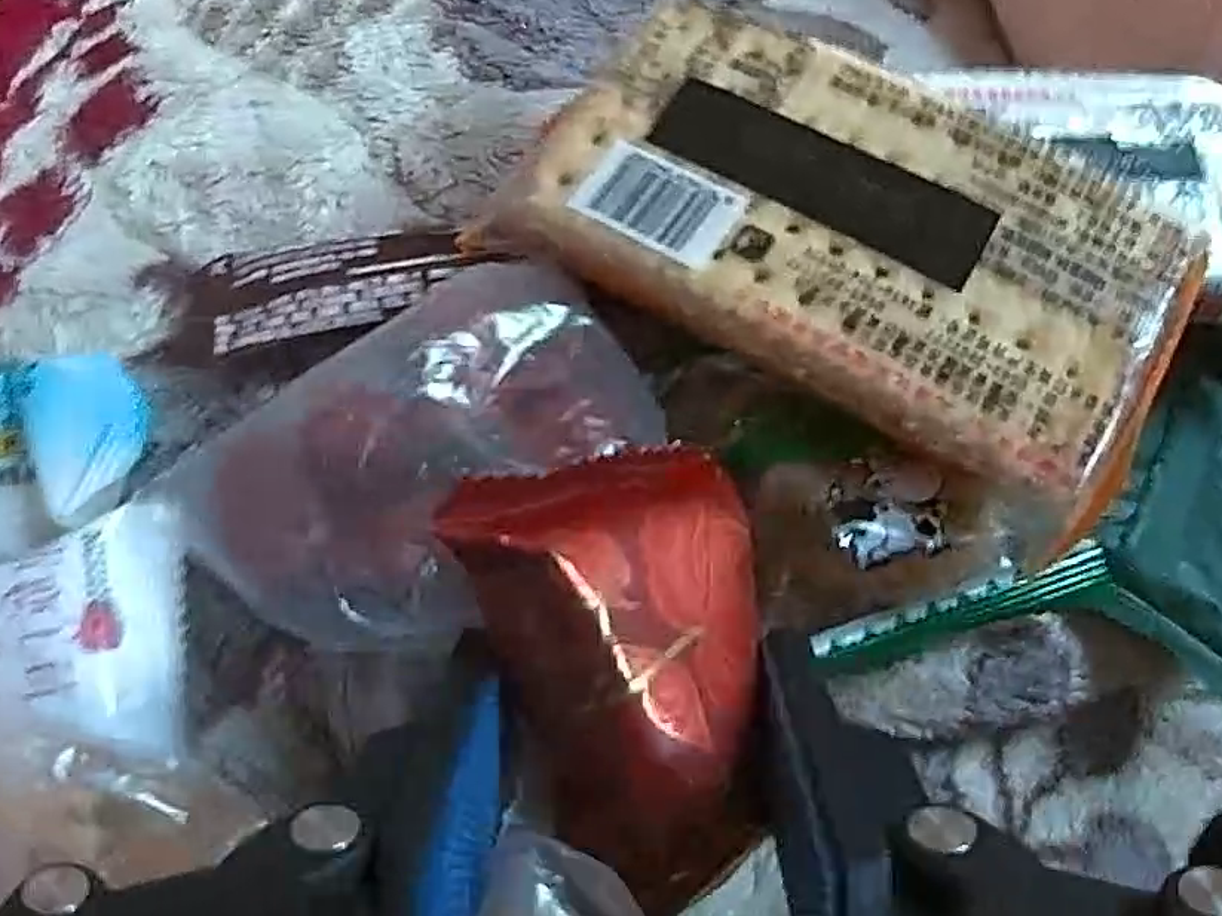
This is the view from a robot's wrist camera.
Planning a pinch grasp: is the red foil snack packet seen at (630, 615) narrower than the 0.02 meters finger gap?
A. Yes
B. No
B.
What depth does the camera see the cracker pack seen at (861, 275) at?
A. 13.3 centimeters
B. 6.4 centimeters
A.
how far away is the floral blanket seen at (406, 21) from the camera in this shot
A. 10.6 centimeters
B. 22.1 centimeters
B.
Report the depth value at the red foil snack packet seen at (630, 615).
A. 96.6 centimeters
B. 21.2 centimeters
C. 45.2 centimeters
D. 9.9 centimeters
D.
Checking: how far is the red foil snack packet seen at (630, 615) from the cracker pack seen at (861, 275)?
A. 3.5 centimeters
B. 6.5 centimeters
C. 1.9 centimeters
B.
